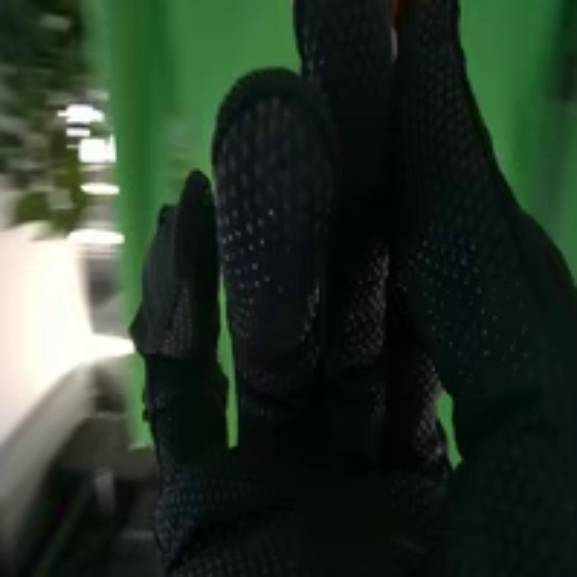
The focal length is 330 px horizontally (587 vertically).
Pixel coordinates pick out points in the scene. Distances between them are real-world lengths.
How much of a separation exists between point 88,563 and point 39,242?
137.3 cm

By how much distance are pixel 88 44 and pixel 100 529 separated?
198.6 cm

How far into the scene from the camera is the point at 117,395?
10.711ft

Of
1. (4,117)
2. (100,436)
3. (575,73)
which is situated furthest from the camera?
(100,436)

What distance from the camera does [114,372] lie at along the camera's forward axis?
3.240m

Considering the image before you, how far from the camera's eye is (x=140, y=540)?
2.477 meters

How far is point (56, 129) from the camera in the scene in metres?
2.260

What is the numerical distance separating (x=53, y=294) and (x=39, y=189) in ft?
1.957

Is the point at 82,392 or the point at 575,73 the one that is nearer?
the point at 575,73

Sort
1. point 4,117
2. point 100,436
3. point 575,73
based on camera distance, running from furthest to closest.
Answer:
point 100,436 → point 4,117 → point 575,73

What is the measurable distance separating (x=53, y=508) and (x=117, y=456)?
0.587 metres

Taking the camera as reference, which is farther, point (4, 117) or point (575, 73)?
point (4, 117)

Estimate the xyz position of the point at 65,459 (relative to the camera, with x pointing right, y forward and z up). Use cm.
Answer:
(-188.1, 282.0, -81.1)

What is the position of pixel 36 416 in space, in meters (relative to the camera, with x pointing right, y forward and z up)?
(-1.971, 2.617, -0.561)

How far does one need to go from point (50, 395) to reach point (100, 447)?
0.449 metres

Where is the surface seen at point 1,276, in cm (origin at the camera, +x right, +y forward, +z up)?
(-193.0, 224.8, 4.5)

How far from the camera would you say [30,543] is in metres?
2.649

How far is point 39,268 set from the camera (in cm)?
251.6

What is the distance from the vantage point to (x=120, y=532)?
2.525m

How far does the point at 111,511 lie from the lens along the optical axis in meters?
2.657

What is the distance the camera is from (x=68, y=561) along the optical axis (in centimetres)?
236.6

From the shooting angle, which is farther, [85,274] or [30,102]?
[85,274]

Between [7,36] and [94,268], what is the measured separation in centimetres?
130.8
